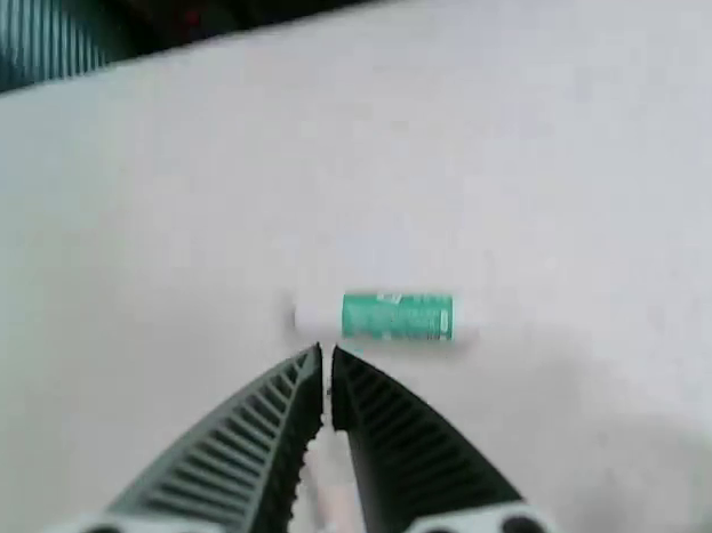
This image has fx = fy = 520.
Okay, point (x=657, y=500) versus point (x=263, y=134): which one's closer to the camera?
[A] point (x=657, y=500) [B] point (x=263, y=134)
A
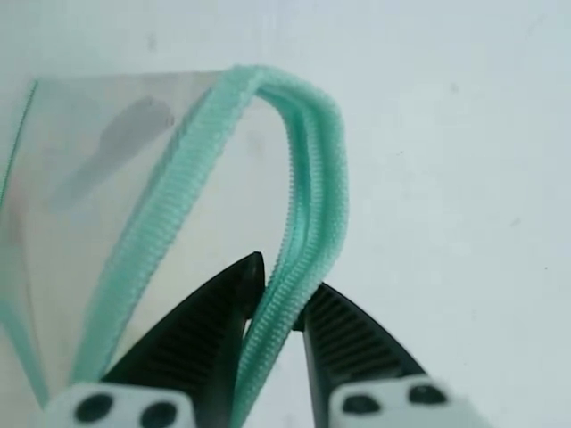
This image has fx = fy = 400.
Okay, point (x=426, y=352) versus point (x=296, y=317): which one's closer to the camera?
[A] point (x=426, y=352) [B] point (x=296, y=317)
B
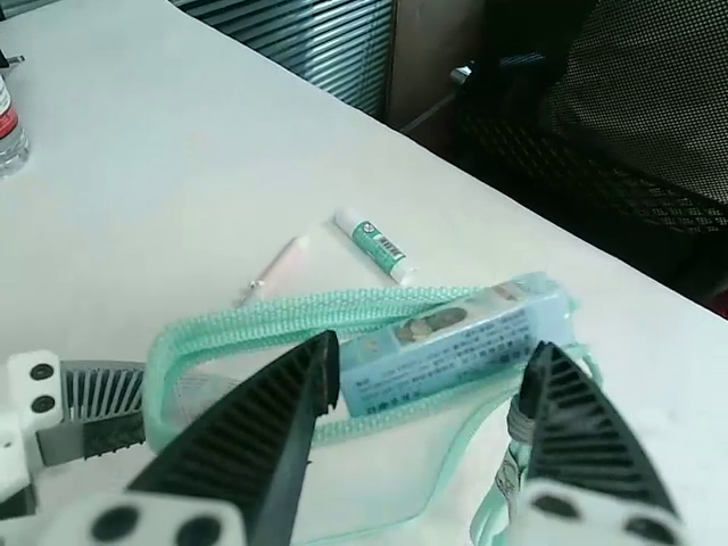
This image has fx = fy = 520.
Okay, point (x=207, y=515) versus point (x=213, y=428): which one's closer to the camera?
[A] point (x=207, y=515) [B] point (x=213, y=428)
A
